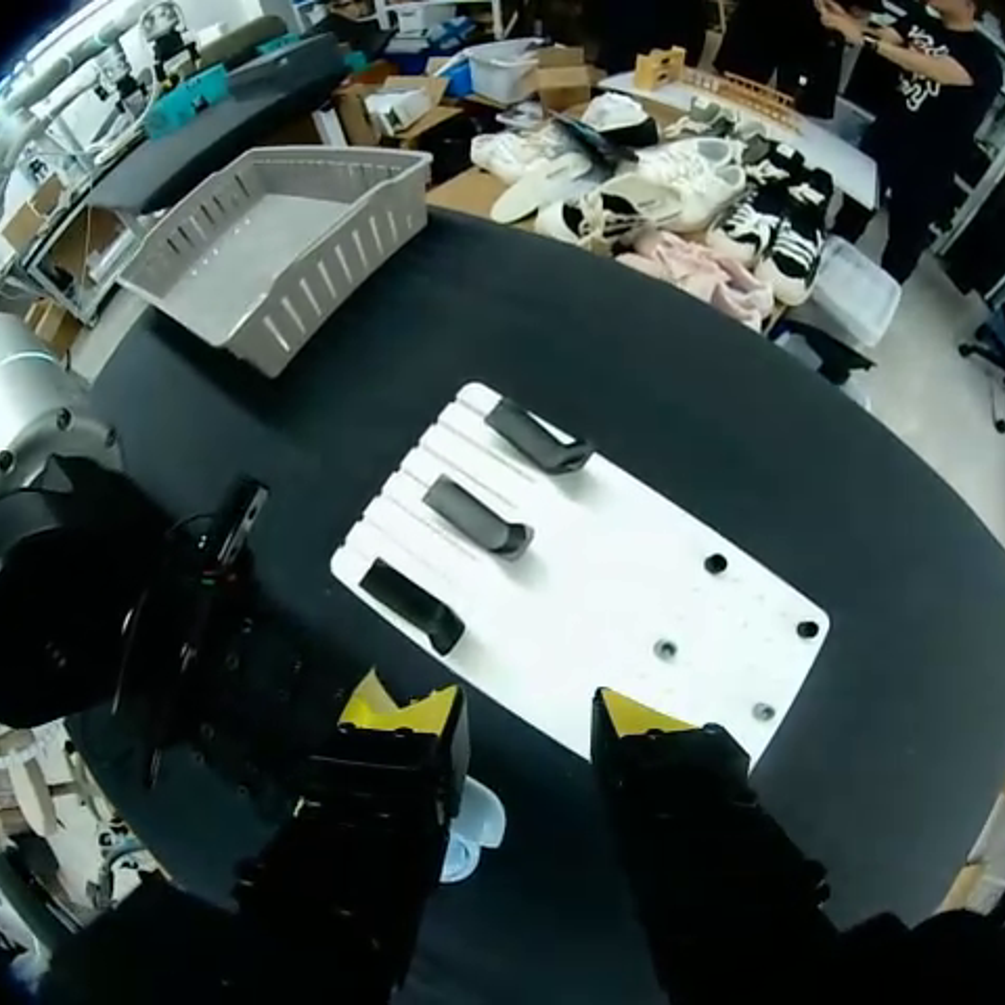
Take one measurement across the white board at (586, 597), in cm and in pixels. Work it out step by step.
Actual span ≈ 15.8 cm
Endpoints: (511, 710), (656, 493)
Apparent span = √((656 − 511)² + (710 − 493)²) = 261 px
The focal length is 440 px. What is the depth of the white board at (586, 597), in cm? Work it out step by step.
Depth = focal length × actual span ÷ apparent span = 440 × 15.8 ÷ 261 = 26.6 cm
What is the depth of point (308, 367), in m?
0.31
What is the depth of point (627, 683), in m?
0.24
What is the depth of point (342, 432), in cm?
29.4
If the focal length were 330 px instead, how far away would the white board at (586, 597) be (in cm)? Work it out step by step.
Depth = focal length × actual span ÷ apparent span = 330 × 15.8 ÷ 261 = 20.0 cm
